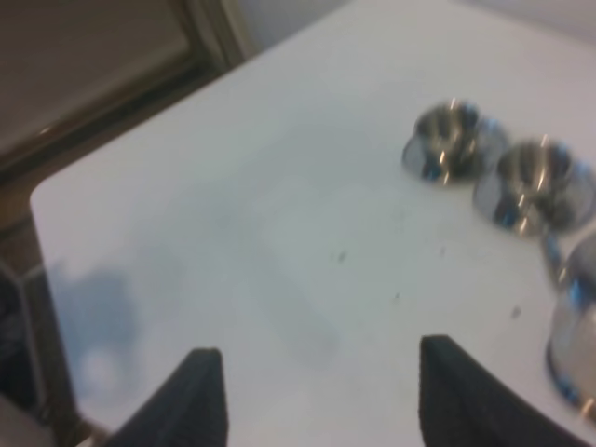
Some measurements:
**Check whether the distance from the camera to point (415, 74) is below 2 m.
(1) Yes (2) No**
(1) Yes

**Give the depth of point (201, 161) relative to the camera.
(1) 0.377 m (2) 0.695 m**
(2) 0.695 m

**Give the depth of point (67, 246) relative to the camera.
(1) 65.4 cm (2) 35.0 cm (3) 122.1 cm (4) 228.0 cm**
(1) 65.4 cm

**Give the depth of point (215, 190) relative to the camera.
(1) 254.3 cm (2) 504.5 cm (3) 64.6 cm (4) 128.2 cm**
(3) 64.6 cm

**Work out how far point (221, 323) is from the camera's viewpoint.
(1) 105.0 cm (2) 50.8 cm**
(2) 50.8 cm

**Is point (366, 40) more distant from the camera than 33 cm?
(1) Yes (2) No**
(1) Yes

